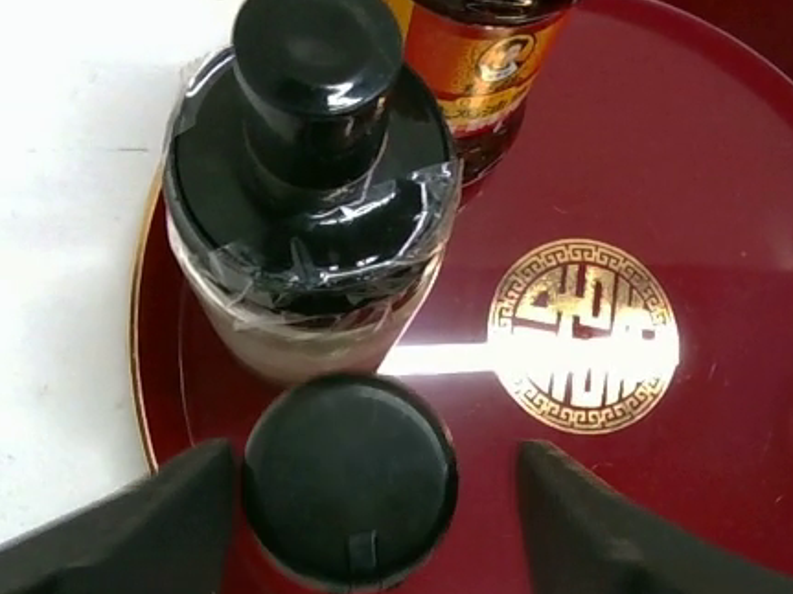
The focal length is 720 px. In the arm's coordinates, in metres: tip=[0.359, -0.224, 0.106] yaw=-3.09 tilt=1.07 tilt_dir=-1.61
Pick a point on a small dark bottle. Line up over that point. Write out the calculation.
Small dark bottle: pixel (311, 173)
Where the gripper would land: (372, 457)
Error right in the image: about -0.016 m
Error up in the image: about 0.044 m
Image right, in the arm's axes = (cos(yaw), sin(yaw)) = (cos(-3.09), sin(-3.09)) = (-0.999, -0.052)
Image up, in the arm's axes = (-sin(yaw), cos(yaw)) = (0.052, -0.999)
Move = error right * image right + error up * image up = -0.016 * (-0.999, -0.052) + 0.044 * (0.052, -0.999) = (0.018, -0.043) m
Target = tip + move = (0.359, -0.224) + (0.018, -0.043) = (0.377, -0.267) m
Distance to move = sqrt(0.018^2 + (-0.043)^2) = 0.047 m
Lined up before moving (within 0.02 m)? 0.047 >= 0.02, so no
